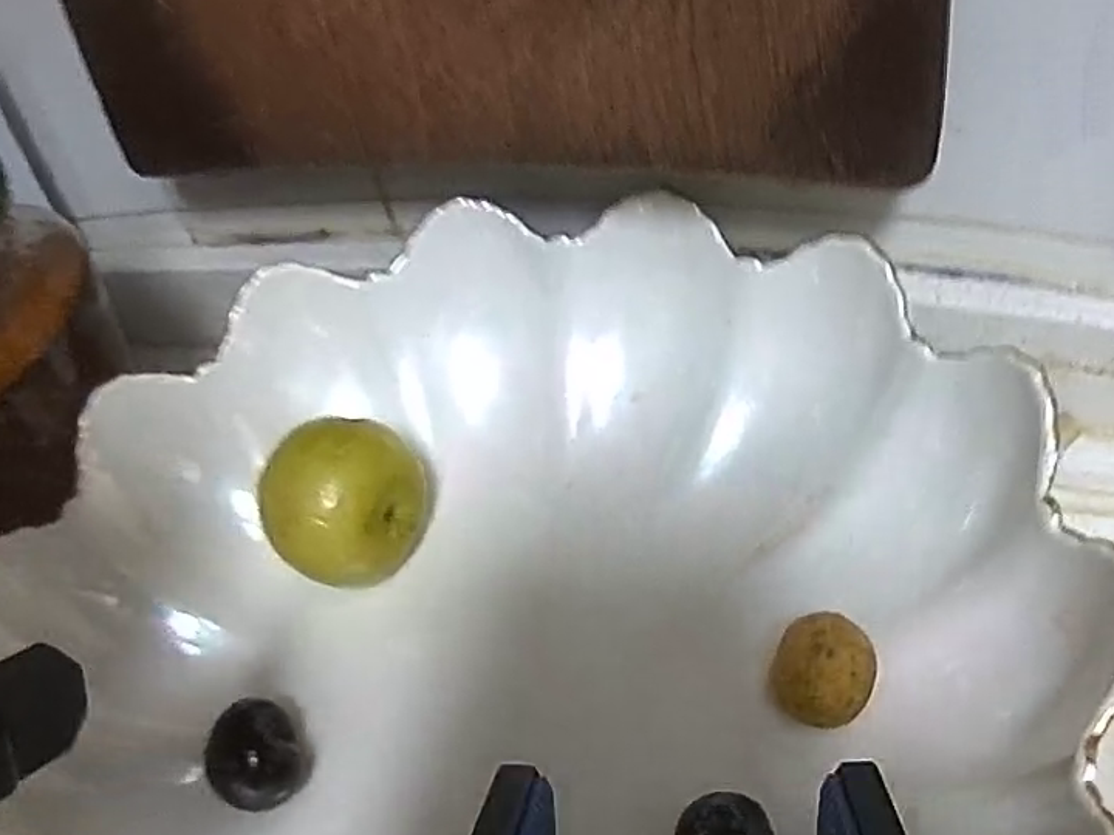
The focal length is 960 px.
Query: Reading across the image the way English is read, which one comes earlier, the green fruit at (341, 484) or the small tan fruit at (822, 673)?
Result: The green fruit
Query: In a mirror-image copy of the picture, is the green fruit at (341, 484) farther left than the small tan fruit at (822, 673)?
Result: No
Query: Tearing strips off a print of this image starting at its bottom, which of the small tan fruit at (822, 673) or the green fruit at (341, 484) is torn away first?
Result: The small tan fruit
